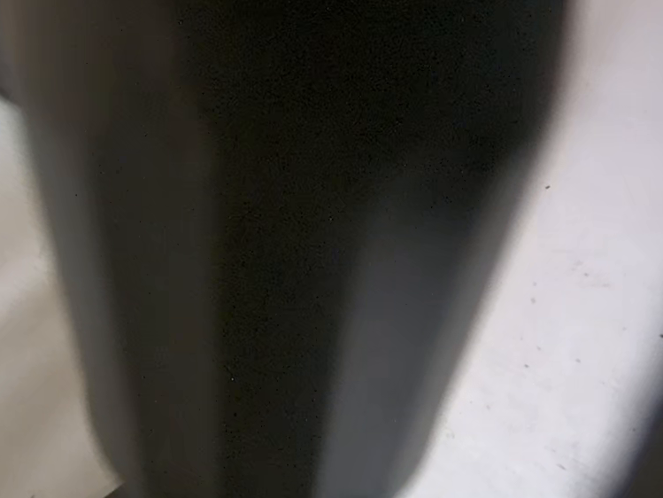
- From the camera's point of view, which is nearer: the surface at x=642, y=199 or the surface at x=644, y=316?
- The surface at x=644, y=316.
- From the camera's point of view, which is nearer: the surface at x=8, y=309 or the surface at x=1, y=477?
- The surface at x=1, y=477.
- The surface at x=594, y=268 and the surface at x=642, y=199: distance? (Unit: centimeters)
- ~5.6 cm.
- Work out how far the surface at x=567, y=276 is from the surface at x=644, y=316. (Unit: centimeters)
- ~2.8 cm.
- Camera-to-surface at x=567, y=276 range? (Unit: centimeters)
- ~23.8 cm.
